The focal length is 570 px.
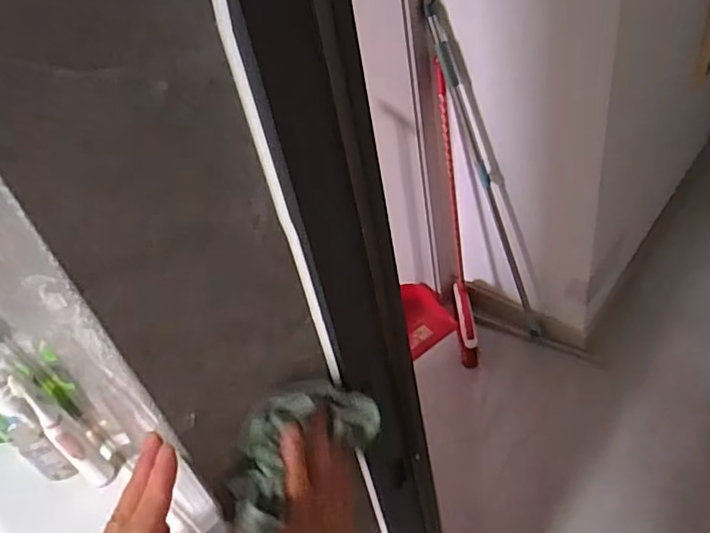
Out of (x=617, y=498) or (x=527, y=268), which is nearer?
(x=617, y=498)

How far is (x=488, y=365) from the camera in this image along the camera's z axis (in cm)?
180.8

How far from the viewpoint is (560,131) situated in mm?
1308

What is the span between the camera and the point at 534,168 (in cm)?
142.9

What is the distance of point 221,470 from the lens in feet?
1.194

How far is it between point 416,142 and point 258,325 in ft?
4.185

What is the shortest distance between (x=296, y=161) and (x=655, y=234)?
1937 millimetres

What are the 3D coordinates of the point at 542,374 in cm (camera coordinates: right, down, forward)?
(58.5, 33.3, 170.8)

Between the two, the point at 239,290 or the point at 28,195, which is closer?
the point at 28,195

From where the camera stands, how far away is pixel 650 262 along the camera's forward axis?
1821 millimetres

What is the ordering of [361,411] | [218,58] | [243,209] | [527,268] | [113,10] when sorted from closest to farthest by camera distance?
1. [113,10]
2. [218,58]
3. [243,209]
4. [361,411]
5. [527,268]

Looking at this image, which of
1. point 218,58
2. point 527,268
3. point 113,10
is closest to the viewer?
point 113,10

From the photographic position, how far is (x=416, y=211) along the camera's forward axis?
1.710 meters

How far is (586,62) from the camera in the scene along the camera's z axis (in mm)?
1153

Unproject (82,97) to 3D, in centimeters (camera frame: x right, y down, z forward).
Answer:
(-10.3, -6.6, 23.0)

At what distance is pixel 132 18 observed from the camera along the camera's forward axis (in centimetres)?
23.0

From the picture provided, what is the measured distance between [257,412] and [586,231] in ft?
4.152

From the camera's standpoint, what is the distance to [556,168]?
138.4 cm

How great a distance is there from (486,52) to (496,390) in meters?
1.034

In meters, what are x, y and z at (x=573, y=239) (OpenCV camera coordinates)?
(0.597, -0.073, 1.471)

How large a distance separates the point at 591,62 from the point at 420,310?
0.961m

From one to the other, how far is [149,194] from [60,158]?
3.9cm

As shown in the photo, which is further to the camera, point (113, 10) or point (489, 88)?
point (489, 88)
